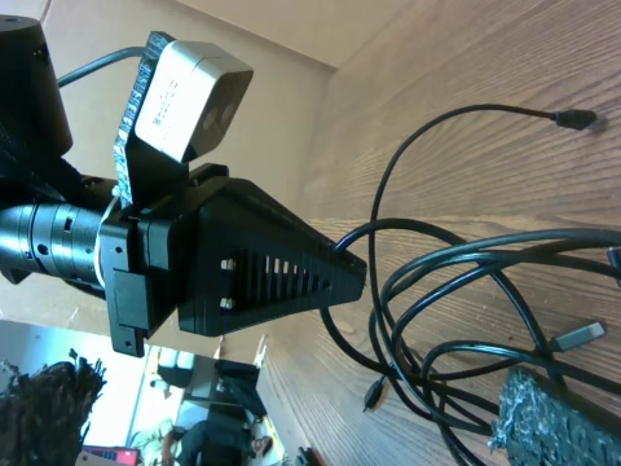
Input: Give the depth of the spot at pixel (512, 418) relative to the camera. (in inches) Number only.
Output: 3.6
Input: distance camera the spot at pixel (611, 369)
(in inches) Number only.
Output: 10.5
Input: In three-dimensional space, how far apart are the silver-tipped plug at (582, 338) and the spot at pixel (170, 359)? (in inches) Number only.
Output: 56.3
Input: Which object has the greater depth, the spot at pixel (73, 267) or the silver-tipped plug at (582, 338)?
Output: silver-tipped plug at (582, 338)
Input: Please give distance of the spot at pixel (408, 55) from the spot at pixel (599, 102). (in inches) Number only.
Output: 15.6
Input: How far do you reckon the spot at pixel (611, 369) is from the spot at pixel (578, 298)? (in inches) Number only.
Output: 2.0
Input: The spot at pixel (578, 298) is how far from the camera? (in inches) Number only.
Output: 11.8
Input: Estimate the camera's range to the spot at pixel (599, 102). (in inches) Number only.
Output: 12.6
